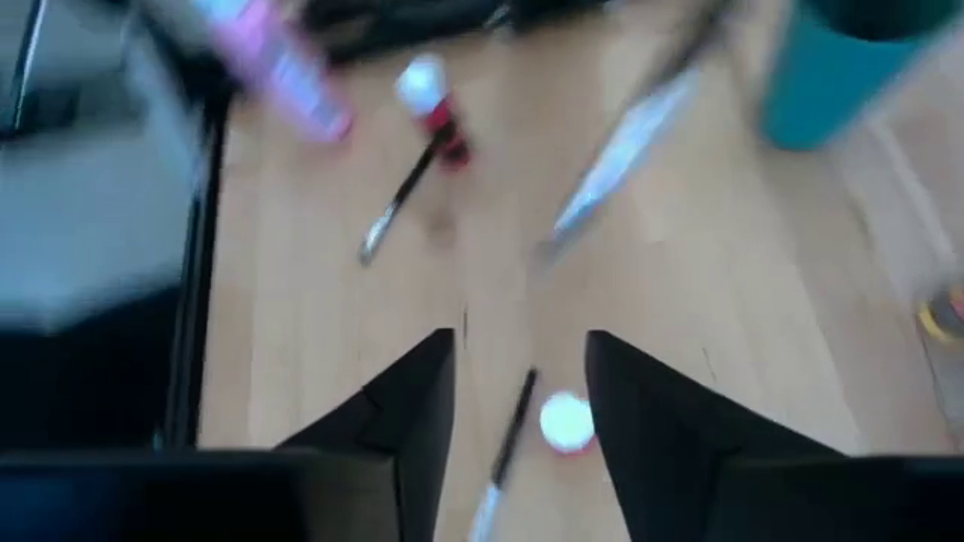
**Question:** lateral delta fingertips to the teal cup at (x=854, y=39)
**Answer:** 18.7 centimeters to the right.

**Question:** Is the teal cup at (x=854, y=39) beyond where the jaws end up after a 30 centimeters advance along their pointing direction? Yes or no?
**Answer:** No.

**Question:** How far up or down in the gripper frame must the TCP shift to be aligned with the teal cup at (x=854, y=39)?
**Answer:** 7.8 centimeters up.

